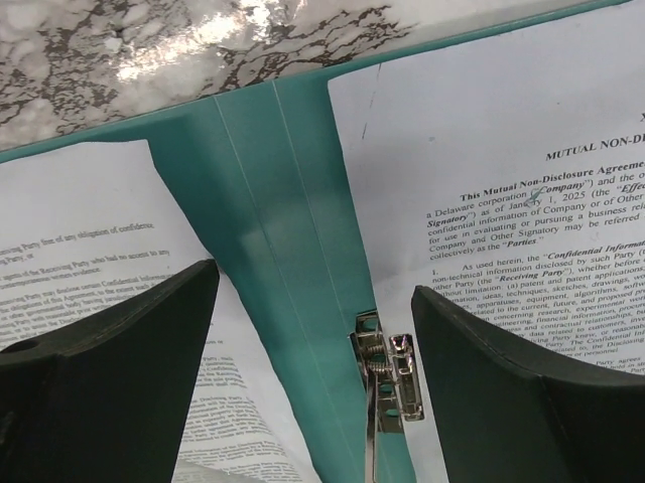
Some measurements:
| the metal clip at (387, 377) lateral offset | right by 0.038 metres |
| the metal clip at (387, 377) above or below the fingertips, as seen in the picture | below |
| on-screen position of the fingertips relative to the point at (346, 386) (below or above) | above |
